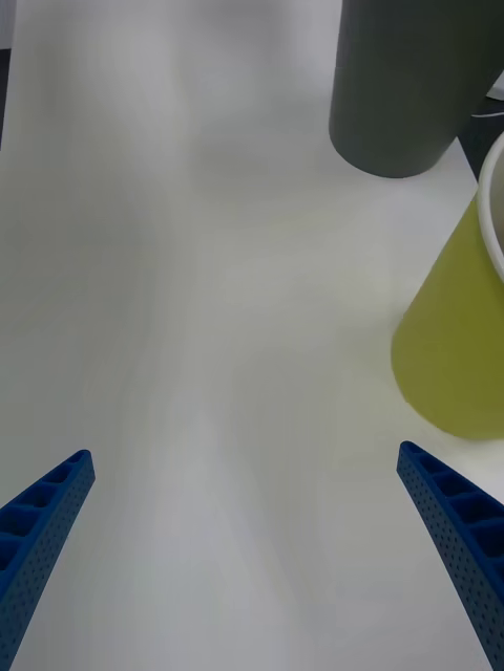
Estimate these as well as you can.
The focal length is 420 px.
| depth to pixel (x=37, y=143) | 0.534 meters |
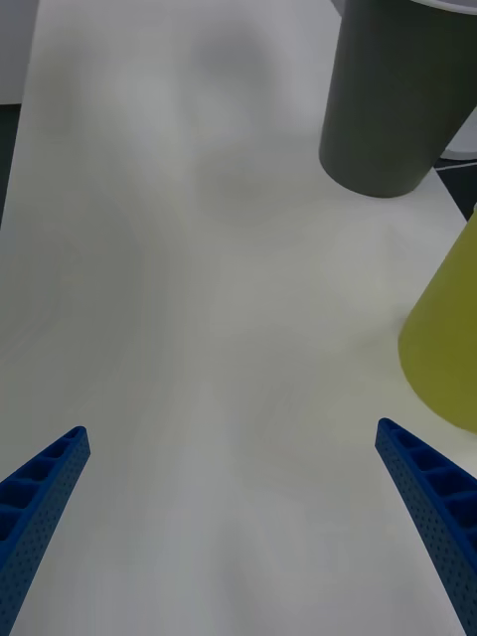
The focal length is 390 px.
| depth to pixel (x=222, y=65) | 0.699 meters |
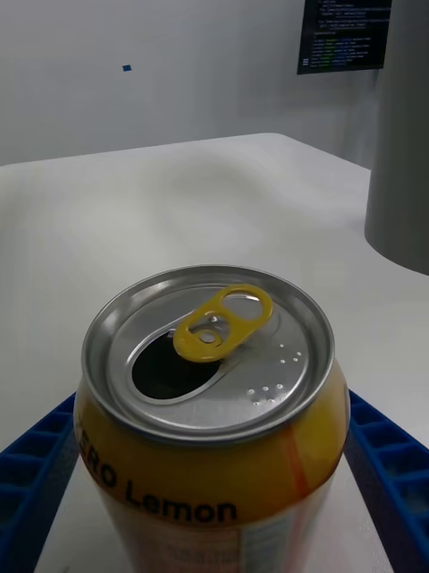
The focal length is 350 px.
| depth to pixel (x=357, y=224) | 0.408 meters |
